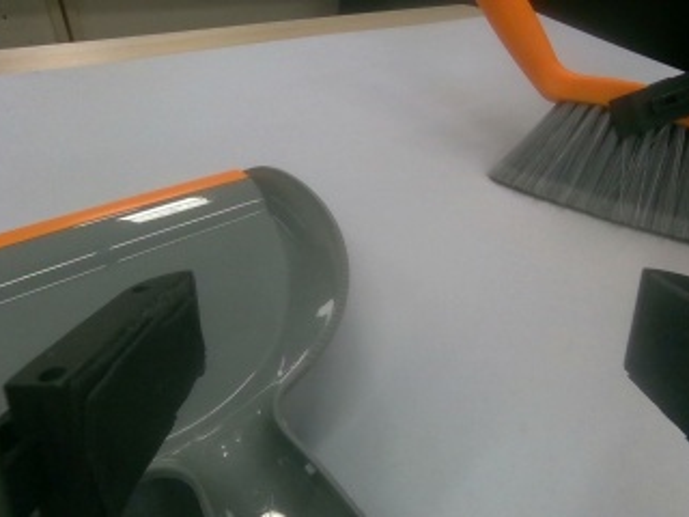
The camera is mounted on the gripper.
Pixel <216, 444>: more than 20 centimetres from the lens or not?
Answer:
no
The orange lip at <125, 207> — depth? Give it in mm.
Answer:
About 227 millimetres.
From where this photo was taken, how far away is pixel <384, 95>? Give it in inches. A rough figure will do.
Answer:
Maybe 14 inches.
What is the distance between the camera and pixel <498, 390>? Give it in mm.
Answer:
Maybe 181 millimetres.
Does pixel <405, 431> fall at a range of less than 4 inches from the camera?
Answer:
no
